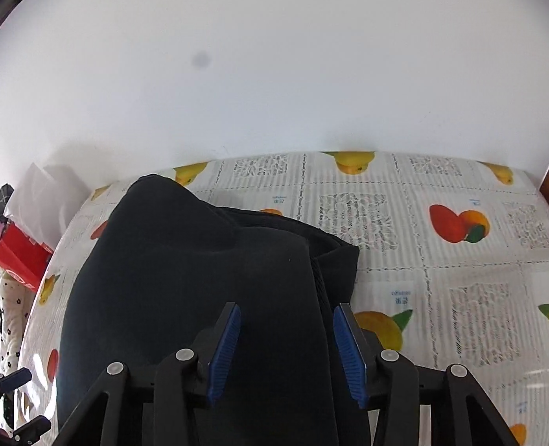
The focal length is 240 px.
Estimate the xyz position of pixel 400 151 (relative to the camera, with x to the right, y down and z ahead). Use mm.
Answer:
(183, -110, 312)

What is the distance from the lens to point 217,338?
7.9cm

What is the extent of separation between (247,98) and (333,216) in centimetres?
19.8

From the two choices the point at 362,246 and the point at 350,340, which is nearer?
the point at 350,340

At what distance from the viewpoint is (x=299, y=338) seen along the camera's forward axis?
114 mm

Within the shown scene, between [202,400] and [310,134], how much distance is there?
33.4cm

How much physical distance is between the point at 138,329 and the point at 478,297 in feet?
0.902

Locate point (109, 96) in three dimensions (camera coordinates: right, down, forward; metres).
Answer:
(-0.278, -0.220, 0.300)

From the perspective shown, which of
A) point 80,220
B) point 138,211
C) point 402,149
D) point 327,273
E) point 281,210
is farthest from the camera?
point 80,220

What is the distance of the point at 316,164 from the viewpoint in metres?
0.315

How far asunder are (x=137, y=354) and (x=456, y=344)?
234 millimetres

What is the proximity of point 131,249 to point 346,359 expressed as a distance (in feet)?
0.587

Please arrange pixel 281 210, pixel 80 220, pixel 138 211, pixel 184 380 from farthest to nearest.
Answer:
1. pixel 80 220
2. pixel 281 210
3. pixel 138 211
4. pixel 184 380

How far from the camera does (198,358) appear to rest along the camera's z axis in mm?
68

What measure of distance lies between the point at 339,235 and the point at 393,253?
2.22 inches

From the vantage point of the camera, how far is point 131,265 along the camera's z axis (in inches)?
6.43

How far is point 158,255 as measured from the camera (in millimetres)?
172

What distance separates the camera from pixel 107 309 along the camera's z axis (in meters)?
0.137

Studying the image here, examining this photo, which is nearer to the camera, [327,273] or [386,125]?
[327,273]

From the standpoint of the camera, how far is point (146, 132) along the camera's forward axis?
1.156 ft

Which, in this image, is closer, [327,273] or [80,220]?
[327,273]

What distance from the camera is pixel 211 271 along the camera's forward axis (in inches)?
6.08

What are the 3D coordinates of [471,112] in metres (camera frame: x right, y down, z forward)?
(0.276, -0.169, 0.235)
